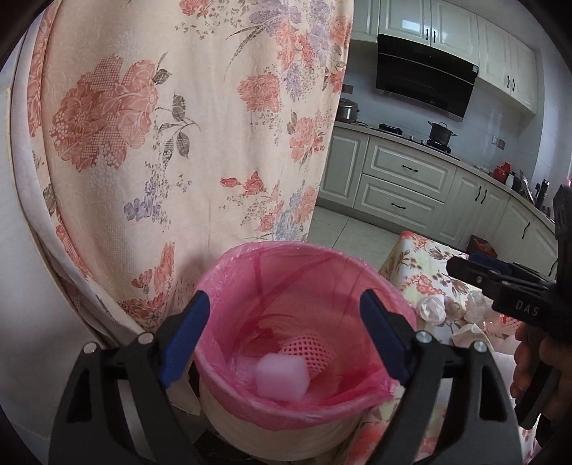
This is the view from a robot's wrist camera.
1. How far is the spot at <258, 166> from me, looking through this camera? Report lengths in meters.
Approximately 0.353 m.
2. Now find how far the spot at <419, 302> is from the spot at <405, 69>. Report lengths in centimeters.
About 204.6 cm.
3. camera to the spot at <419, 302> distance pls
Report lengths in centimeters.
About 30.0 cm.
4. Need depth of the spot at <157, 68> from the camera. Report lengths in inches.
Around 5.2 in.
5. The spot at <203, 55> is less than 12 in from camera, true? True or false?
True
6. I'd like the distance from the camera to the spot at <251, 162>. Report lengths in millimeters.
Depth: 339 mm.
